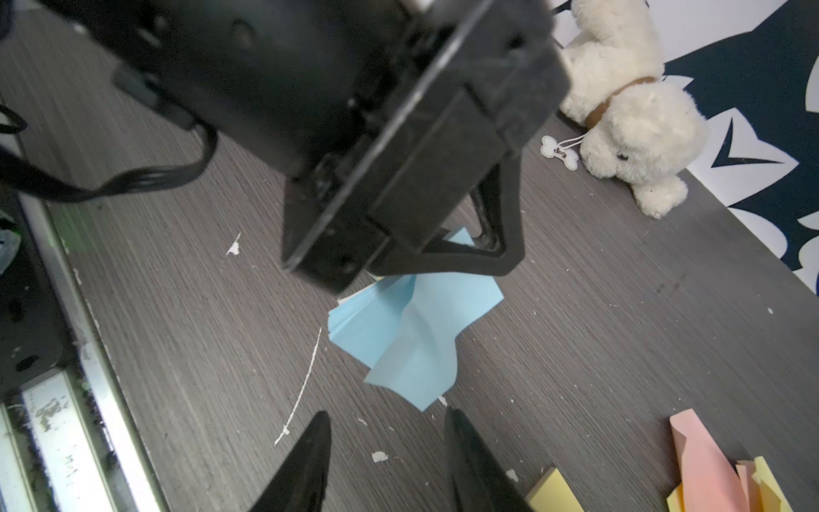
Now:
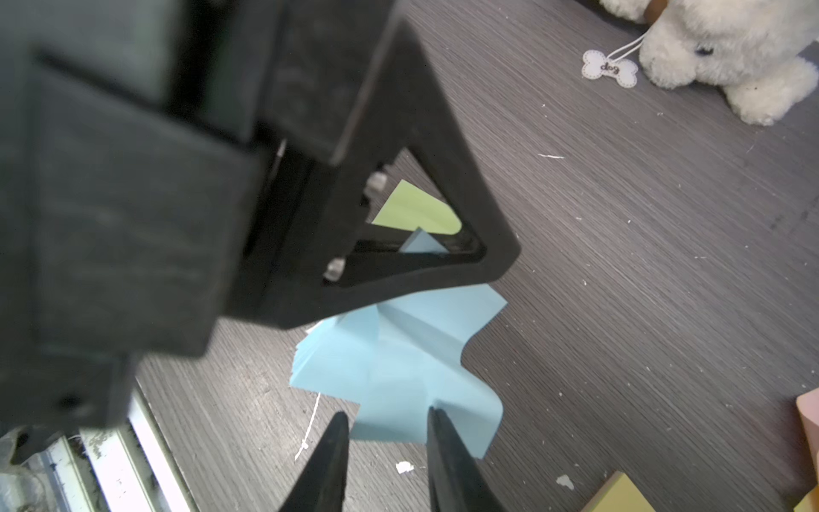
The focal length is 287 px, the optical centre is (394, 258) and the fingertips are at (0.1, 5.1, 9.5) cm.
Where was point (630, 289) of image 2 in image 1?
[566, 322]
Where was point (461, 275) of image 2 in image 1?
[484, 265]
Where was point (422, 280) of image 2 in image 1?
[461, 262]
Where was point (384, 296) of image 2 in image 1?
[436, 268]
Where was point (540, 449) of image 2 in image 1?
[494, 446]
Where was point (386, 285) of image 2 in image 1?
[441, 259]
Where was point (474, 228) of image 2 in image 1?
[503, 230]
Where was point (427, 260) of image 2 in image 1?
[465, 249]
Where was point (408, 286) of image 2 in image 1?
[451, 264]
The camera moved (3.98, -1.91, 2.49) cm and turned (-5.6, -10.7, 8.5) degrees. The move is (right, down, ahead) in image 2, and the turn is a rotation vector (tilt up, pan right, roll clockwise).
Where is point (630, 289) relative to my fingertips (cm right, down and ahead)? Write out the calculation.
Match in image 1: (566, 322)
Lens distortion: small
Corrected for the turn = (566, 322) rotated by (5.6, 10.7, -8.5) degrees = (653, 267)
Parallax in x = 653 - 630 = 23 px
Pixels from centre = 653 - 394 = 259 px
Depth = (focal length * move right - pixels from centre * move ahead) / parallax = (287 * 3.98 - 259 * 2.49) / 23 = (1142.26 - 644.91) / 23 = 497.35 / 23 = 21.6 cm
Right of the camera = (x - centre x) * depth / focal length = (630 - 394) * 21.6 / 287 = 17.8 cm
Down from the camera = (y - centre y) * depth / focal length = (289 - 258) * 21.6 / 287 = 2.3 cm
Offset = (right, down, depth) - fingertips = (17.8, 2.3, 21.6) - (0.1, 5.1, 9.5) = (17.7, -2.8, 12.1) cm
Between the fingers? no
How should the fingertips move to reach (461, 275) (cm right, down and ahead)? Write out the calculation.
Match in image 1: (484, 265)
Lens distortion: small
Corrected for the turn = (484, 265) rotated by (5.6, 10.7, -8.5) degrees = (546, 218)
Parallax in x = 546 - 461 = 85 px
Pixels from centre = 546 - 394 = 152 px
Depth = (focal length * move right - pixels from centre * move ahead) / parallax = (287 * 3.98 - 152 * 2.49) / 85 = (1142.26 - 378.48) / 85 = 763.78 / 85 = 9.0 cm
Right of the camera = (x - centre x) * depth / focal length = (461 - 394) * 9.0 / 287 = 2.1 cm
Down from the camera = (y - centre y) * depth / focal length = (275 - 258) * 9.0 / 287 = 0.5 cm
Offset = (right, down, depth) - fingertips = (2.1, 0.5, 9.0) - (0.1, 5.1, 9.5) = (2.0, -4.6, -0.5) cm
Between the fingers? no
